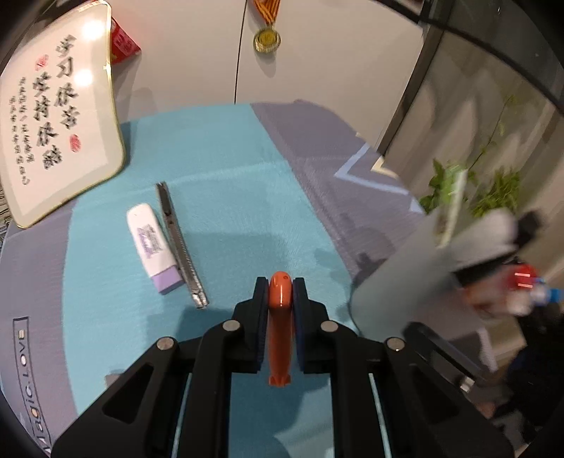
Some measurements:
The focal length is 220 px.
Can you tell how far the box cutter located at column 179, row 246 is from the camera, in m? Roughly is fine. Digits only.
0.15
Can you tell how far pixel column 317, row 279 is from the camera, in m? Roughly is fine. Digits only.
0.16
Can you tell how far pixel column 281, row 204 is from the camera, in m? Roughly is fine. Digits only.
0.20
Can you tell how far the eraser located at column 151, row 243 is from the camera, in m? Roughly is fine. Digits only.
0.14
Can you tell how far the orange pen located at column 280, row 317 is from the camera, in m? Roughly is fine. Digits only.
0.11
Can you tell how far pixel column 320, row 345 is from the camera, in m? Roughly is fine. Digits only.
0.07
